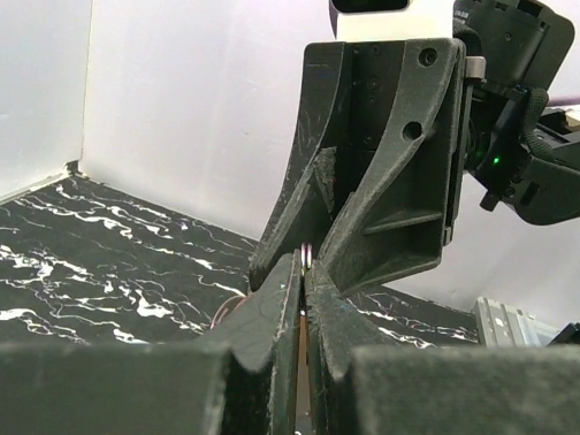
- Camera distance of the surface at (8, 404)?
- Approx. 3.2 cm.
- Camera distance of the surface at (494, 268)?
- Approx. 71.3 cm.
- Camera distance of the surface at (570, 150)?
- Approx. 26.9 cm.
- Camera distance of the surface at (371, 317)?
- Approx. 62.7 cm.
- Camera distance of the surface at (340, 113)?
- Approx. 20.2 cm.
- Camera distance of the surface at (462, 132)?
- Approx. 20.5 cm.
